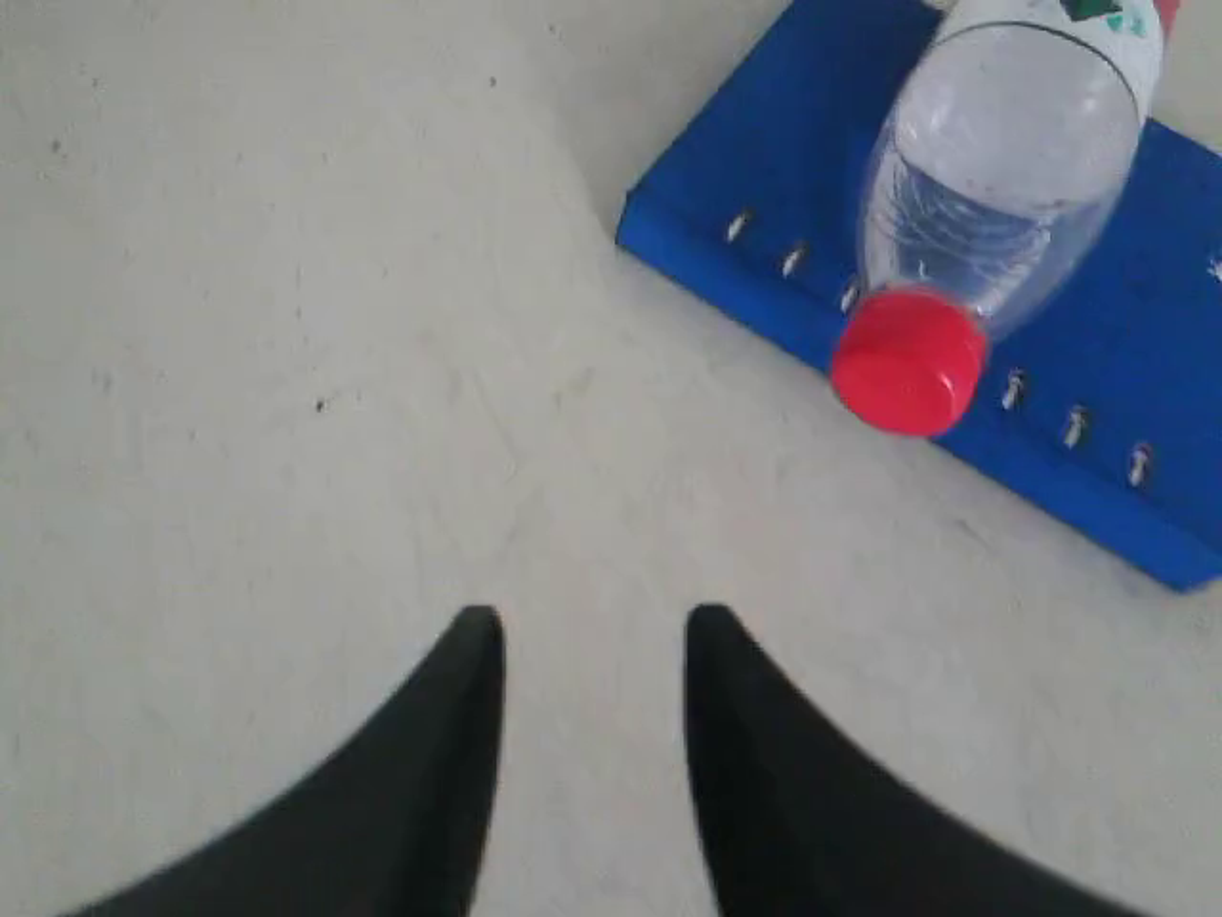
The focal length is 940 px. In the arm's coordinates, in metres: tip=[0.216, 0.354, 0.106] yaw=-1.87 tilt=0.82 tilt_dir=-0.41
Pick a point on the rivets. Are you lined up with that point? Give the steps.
Rivets: at (1012, 388)
Going straight down, the gripper lands at: (534, 769)
Offset right in the image ≈ 0.128 m
Offset up in the image ≈ 0.100 m
Image right, in the arm's axes = (cos(yaw), sin(yaw)) = (cos(-1.87), sin(-1.87)) = (-0.295, -0.956)
Image up, in the arm's axes = (-sin(yaw), cos(yaw)) = (0.956, -0.295)
Move = offset right · image right + offset up · image up = 0.128 · (-0.295, -0.956) + 0.100 · (0.956, -0.295) = (0.058, -0.152) m
Target = tip + move = (0.216, 0.354) + (0.058, -0.152) = (0.274, 0.202) m
Length of the move = √(0.058² + (-0.152)²) = 0.163 m
Lined up (within 0.02 m)? 0.163 ≥ 0.02, so no
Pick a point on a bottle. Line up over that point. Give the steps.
Bottle: at (1003, 172)
Going straight down, the gripper lands at: (534, 769)
Offset right in the image ≈ 0.113 m
Offset up in the image ≈ 0.144 m
Image right, in the arm's axes = (cos(yaw), sin(yaw)) = (cos(-1.87), sin(-1.87)) = (-0.295, -0.956)
Image up, in the arm's axes = (-sin(yaw), cos(yaw)) = (0.956, -0.295)
Move = offset right · image right + offset up · image up = 0.113 · (-0.295, -0.956) + 0.144 · (0.956, -0.295) = (0.104, -0.151) m
Target = tip + move = (0.216, 0.354) + (0.104, -0.151) = (0.320, 0.203) m
Length of the move = √(0.104² + (-0.151)²) = 0.183 m
Already lined up (within 0.02 m)? 0.183 ≥ 0.02, so no
